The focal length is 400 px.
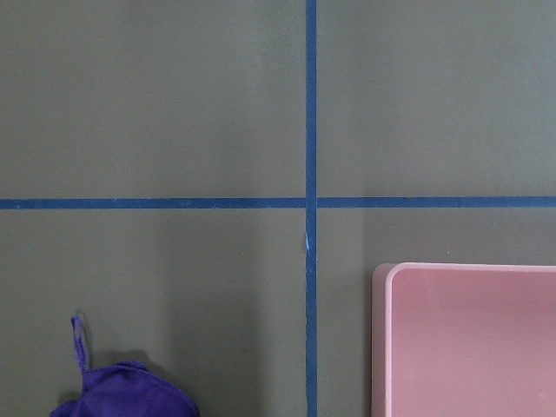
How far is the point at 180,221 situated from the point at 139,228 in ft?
0.13

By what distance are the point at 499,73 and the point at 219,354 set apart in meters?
0.38

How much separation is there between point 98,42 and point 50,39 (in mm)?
50

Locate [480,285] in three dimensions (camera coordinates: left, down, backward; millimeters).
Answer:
(-186, 72, -370)

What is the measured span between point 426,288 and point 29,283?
0.38m

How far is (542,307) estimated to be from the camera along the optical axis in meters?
0.37

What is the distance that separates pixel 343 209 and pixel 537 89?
215mm

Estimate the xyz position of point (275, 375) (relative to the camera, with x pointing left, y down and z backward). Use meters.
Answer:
(0.003, 0.159, -0.378)

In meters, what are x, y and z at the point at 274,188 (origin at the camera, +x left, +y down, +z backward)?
(0.005, -0.018, -0.387)

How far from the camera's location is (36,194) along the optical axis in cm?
39.9

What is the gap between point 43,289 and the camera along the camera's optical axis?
1.292ft

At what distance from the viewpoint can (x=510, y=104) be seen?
379 mm

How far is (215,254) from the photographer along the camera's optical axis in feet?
1.27

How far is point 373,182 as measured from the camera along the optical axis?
382mm

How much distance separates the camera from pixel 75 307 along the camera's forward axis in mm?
392

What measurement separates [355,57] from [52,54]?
304 mm

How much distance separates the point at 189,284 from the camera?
0.39 metres

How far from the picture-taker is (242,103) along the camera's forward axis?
0.39m
